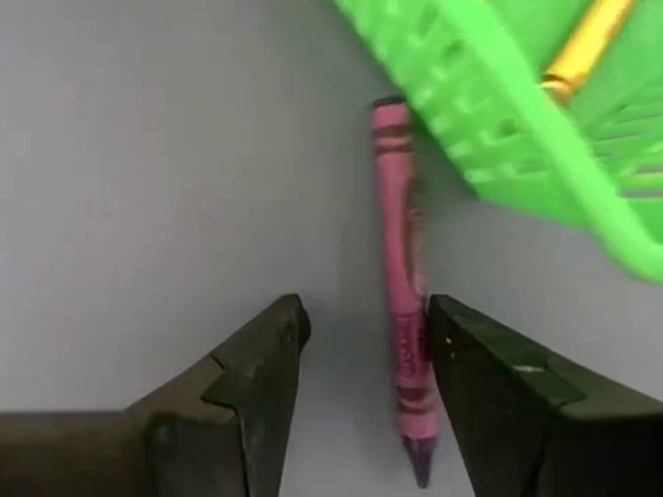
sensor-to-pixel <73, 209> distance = 10 centimetres
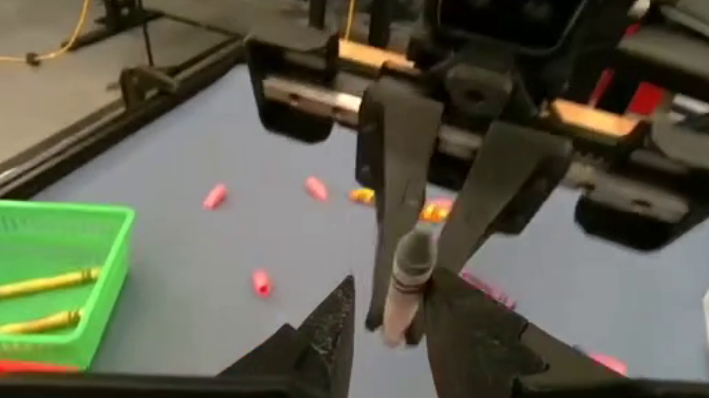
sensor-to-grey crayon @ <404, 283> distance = 10 centimetres
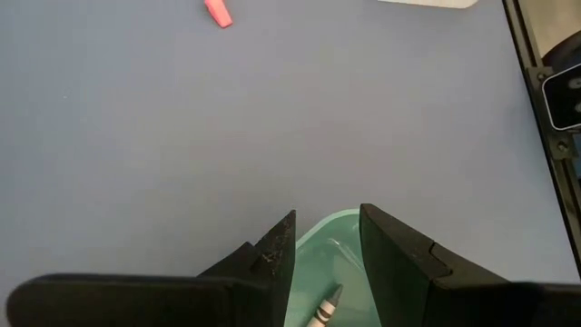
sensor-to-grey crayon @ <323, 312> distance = 17 centimetres
